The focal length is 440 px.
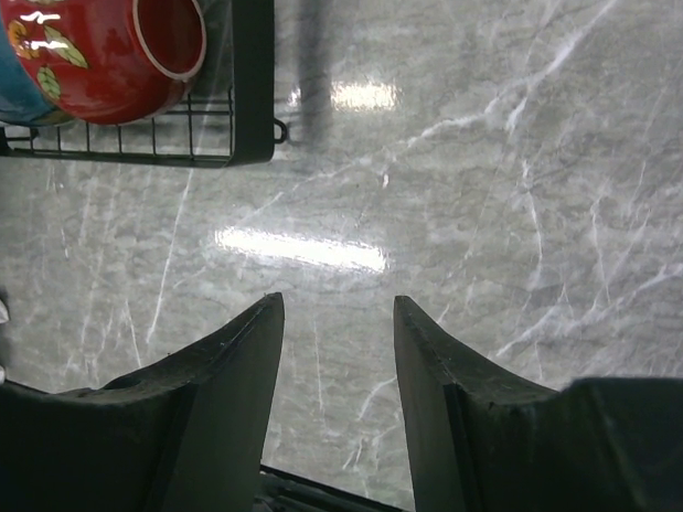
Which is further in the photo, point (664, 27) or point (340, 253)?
point (340, 253)

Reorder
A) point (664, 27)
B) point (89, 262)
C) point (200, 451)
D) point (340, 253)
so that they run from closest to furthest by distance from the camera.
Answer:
point (200, 451), point (664, 27), point (340, 253), point (89, 262)

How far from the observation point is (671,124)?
23.4 centimetres

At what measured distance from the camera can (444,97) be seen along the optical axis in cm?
27.5

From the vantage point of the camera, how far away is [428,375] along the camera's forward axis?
3.22 inches

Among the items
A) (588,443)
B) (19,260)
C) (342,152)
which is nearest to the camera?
(588,443)

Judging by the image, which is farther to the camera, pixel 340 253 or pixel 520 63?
pixel 340 253

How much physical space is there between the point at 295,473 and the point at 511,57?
386mm

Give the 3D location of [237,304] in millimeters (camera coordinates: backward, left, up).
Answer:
(-381, 90, -42)

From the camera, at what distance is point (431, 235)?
11.86 inches

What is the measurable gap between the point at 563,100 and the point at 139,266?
376 mm

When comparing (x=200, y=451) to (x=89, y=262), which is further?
(x=89, y=262)

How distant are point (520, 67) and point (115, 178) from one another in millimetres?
347

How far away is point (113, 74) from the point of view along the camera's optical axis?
246mm

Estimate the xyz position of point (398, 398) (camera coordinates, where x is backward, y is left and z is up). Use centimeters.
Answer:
(-34.5, -4.6, -11.4)

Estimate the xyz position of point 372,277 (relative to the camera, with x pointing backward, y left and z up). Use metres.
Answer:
(-0.326, -0.023, -0.016)

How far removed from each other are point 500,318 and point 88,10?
30.6 centimetres

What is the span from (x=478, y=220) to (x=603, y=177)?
7.7cm

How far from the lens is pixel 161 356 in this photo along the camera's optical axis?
0.436 m

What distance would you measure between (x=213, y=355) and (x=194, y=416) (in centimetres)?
2.3

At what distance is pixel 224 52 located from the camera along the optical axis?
0.323m

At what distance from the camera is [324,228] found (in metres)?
0.331

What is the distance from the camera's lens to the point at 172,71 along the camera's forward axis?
0.860 ft
